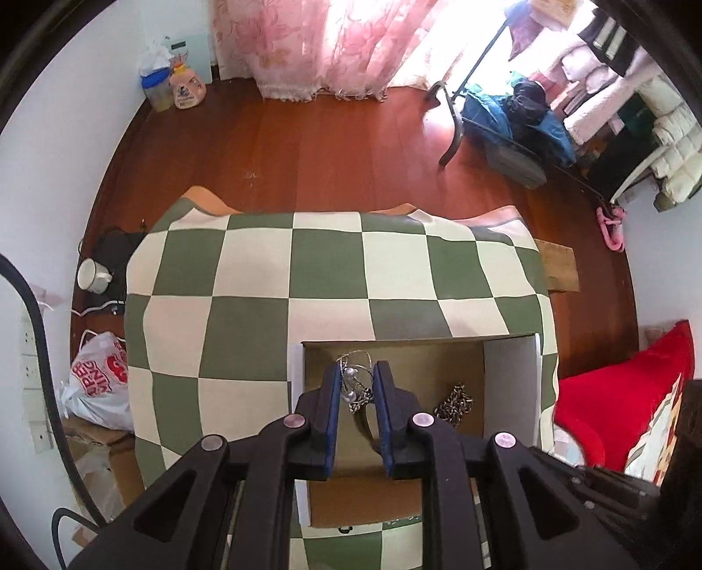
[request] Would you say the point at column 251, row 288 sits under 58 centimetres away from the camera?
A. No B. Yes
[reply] B
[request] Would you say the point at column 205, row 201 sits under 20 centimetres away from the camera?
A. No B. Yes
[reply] A
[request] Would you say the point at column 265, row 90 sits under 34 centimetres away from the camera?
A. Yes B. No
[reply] B
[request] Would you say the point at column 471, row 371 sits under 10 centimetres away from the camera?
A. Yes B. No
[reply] B
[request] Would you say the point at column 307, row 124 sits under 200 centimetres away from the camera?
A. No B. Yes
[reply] B
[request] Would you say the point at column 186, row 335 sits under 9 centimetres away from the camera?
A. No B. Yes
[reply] A
